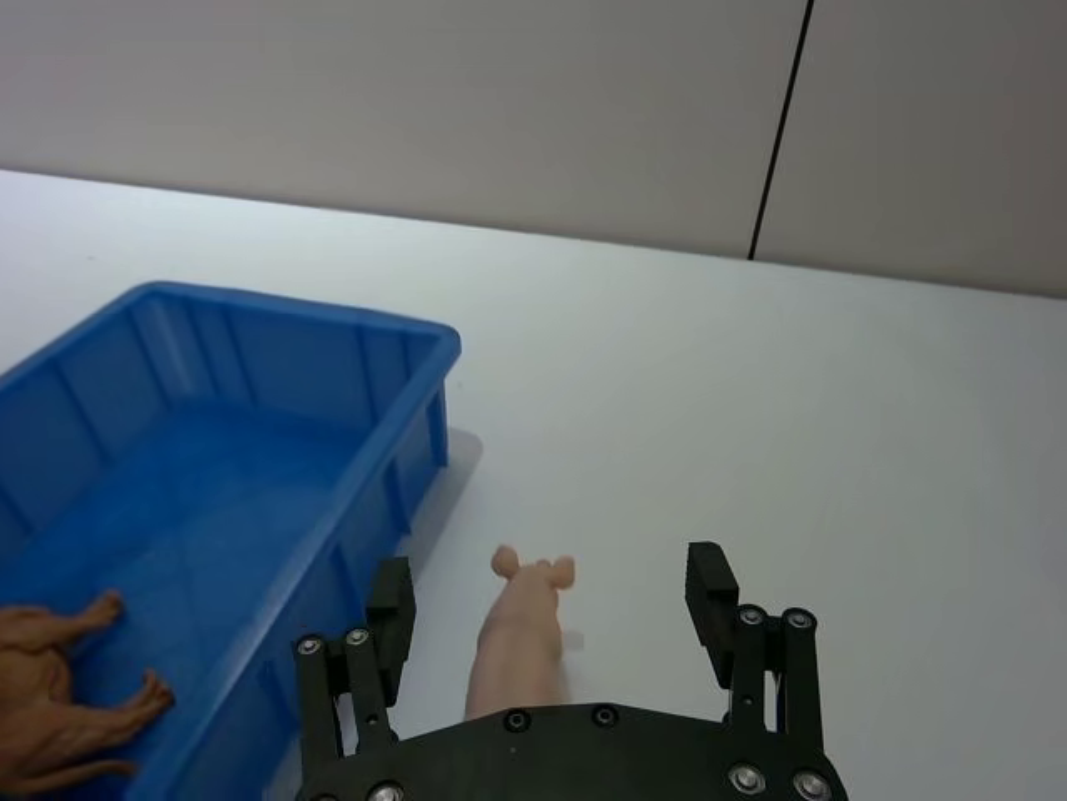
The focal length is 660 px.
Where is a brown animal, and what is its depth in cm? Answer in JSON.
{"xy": [50, 733], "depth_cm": 19.5}
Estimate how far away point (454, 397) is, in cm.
38.0
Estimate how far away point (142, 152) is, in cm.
59.6
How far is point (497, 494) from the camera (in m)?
0.324
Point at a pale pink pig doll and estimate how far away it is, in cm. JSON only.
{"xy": [520, 641], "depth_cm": 20.5}
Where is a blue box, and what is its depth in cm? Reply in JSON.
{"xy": [220, 454], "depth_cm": 33.7}
